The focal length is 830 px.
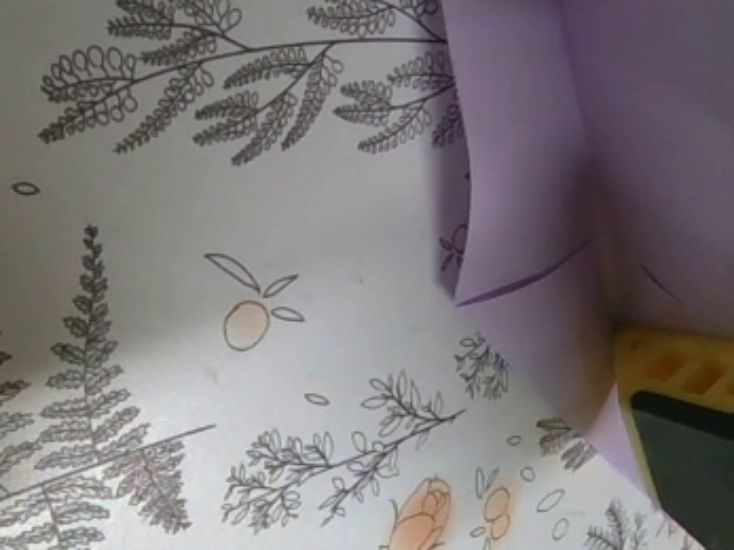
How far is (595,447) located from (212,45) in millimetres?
147

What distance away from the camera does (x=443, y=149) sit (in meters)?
0.153

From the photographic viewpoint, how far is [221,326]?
0.405ft

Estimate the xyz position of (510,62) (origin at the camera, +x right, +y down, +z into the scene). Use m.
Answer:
(0.027, -0.041, 0.161)

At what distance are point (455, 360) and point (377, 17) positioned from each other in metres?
0.068

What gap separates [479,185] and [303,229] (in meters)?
0.044

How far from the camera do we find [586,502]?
0.711 ft

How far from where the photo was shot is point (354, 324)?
0.144m

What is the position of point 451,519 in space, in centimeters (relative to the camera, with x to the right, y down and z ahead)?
(1.8, 5.2, 17.5)

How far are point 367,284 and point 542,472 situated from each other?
0.268ft

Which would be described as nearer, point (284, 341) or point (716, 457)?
point (284, 341)

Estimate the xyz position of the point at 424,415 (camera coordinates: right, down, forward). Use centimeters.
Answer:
(1.1, 2.8, 16.2)

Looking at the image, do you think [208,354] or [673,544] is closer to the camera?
[208,354]

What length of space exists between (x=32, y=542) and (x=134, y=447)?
18 mm

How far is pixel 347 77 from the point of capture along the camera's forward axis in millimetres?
133

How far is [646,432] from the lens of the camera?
177 mm

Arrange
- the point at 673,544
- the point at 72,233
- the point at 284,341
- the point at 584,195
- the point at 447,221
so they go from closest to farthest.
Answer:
the point at 72,233 → the point at 284,341 → the point at 447,221 → the point at 584,195 → the point at 673,544

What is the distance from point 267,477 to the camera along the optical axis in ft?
0.444

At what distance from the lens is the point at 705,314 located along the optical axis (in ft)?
0.602

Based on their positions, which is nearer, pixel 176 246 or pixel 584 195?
pixel 176 246

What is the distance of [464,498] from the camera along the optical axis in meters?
0.177

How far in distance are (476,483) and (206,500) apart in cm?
7.2

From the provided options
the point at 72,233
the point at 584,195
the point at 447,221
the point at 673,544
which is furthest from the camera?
the point at 673,544
